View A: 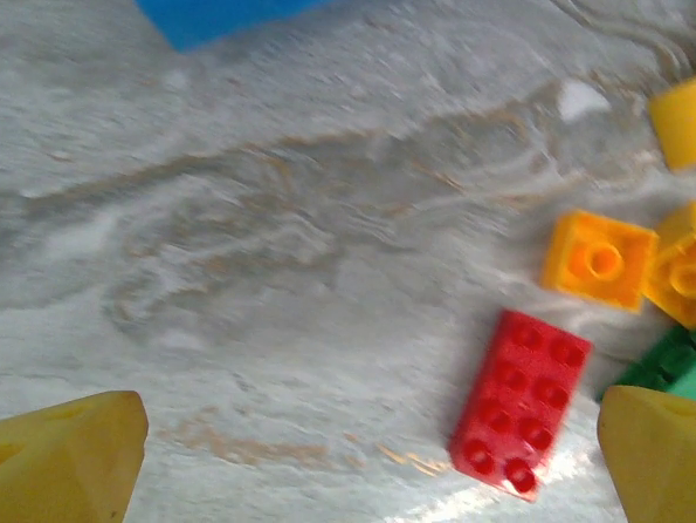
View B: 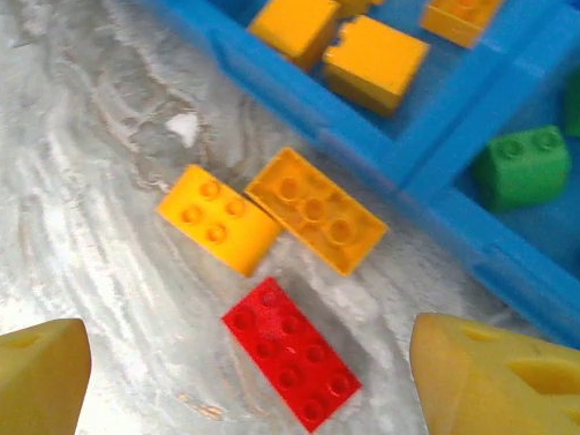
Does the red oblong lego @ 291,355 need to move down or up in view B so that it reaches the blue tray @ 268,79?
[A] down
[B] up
B
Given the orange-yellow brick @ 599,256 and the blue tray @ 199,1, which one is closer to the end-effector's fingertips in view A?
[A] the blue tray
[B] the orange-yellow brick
B
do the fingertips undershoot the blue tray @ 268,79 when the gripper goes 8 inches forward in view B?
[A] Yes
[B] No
B
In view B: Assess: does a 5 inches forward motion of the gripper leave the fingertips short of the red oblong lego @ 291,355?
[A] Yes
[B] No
B
